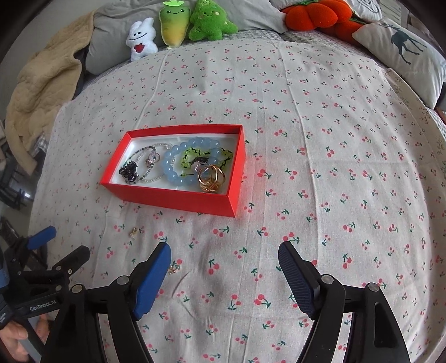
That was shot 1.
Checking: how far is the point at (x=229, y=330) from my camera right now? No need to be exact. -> 13 centimeters.
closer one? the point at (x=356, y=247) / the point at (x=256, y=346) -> The point at (x=256, y=346).
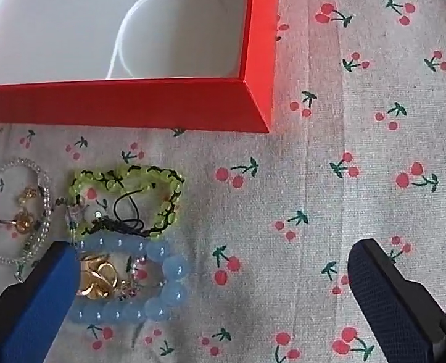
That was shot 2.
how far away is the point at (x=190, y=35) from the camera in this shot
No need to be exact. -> 14 centimeters.
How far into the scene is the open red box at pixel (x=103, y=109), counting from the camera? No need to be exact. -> 16 centimeters.
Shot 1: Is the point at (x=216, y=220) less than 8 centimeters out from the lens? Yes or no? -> No.
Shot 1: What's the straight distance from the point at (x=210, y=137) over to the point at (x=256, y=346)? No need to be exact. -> 24 centimeters.
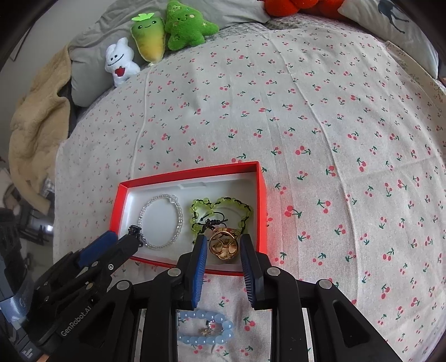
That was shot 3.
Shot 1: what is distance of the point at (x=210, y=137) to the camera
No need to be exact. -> 21 centimeters.
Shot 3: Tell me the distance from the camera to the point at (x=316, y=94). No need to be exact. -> 20 centimeters.
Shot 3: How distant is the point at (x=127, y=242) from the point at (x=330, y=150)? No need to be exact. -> 23 centimeters.
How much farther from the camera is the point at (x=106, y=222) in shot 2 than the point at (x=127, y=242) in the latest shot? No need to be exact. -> 5 centimeters.
